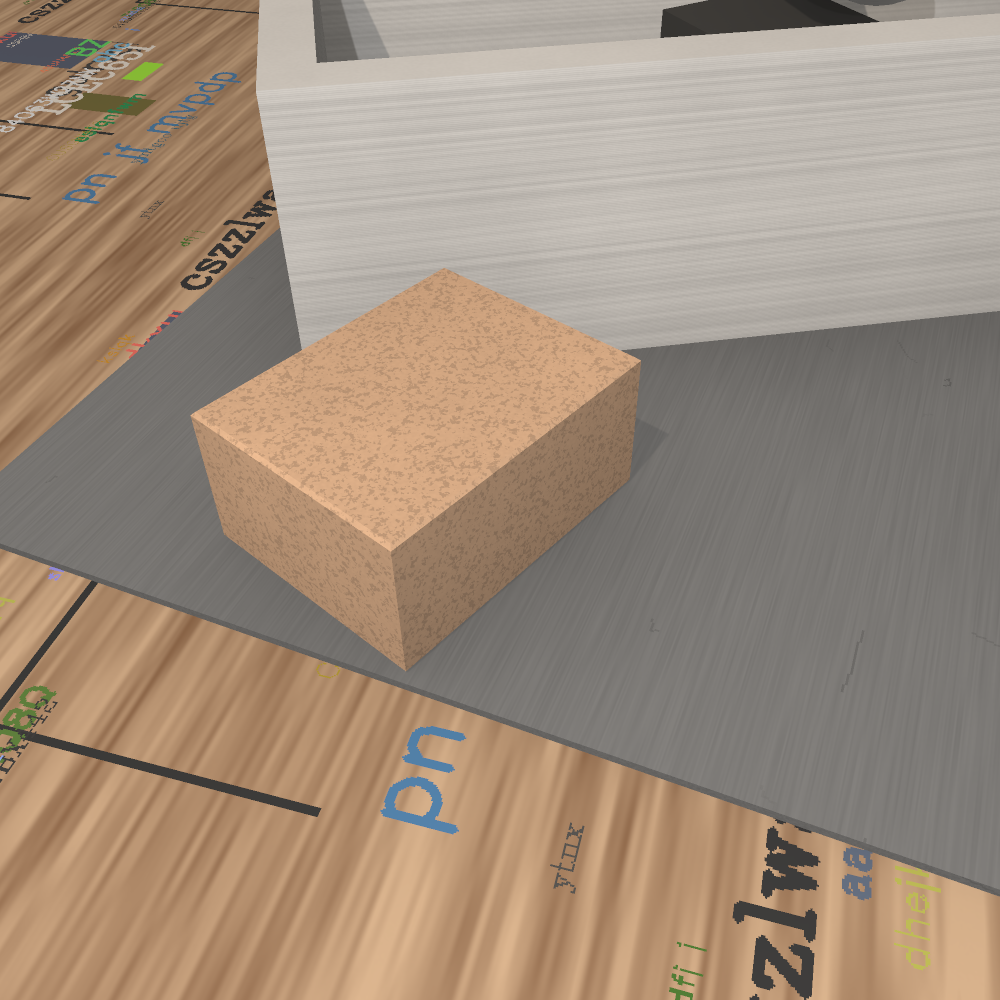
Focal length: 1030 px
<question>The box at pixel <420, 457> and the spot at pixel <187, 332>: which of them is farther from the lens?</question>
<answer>the spot at pixel <187, 332></answer>
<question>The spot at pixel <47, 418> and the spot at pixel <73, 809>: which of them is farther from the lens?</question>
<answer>the spot at pixel <47, 418></answer>
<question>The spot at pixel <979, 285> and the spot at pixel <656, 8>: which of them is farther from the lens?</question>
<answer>the spot at pixel <656, 8></answer>
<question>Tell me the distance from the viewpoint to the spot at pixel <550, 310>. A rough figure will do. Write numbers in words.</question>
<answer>twenty-six centimetres</answer>
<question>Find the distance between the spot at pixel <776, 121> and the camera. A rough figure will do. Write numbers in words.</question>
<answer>twenty-three centimetres</answer>
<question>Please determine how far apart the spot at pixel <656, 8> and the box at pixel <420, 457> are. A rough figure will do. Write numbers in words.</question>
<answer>twenty-nine centimetres</answer>
